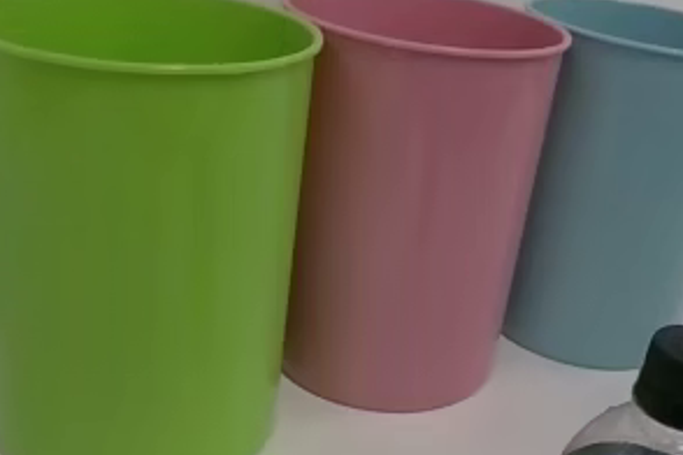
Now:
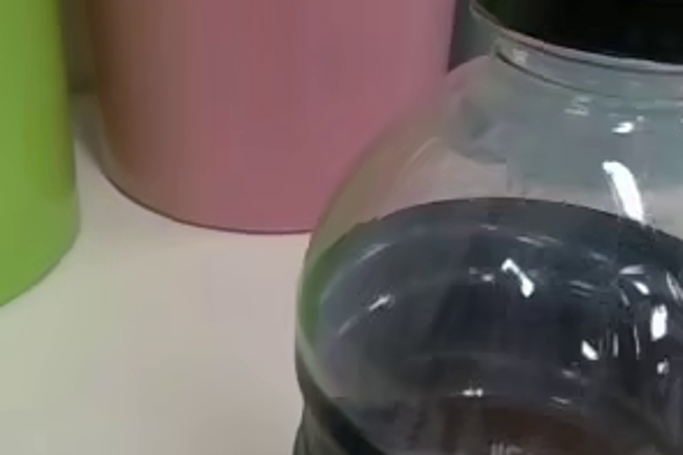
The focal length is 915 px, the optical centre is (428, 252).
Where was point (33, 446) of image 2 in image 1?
out of view
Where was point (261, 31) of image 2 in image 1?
[411, 290]
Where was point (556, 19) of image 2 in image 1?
[667, 414]
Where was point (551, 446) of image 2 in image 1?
out of view
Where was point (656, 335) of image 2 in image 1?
out of view
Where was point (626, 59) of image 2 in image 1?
out of view
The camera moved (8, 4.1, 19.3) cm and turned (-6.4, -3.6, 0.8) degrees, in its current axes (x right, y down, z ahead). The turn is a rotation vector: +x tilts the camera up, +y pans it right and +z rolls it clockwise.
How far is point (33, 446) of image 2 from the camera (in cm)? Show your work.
Match in image 1: out of view, so can't triangulate
Depth ≈ 25.7 cm
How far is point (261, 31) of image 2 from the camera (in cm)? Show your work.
Match in image 1: (411, 290)
Lens distortion: small
With the camera's turn undone = (411, 290) rotated by (6.4, 3.6, -0.8) degrees = (468, 187)
Parallax in x = 468 - 261 = 207 px
Pixels from centre = 468 - 428 = 40 px
Depth = (focal length × move right - pixels from centre × move ahead) / parallax = (915 × 8 - 40 × 19.3) / 207 = (7320 - 772) / 207 = 6548 / 207 = 31.6 cm
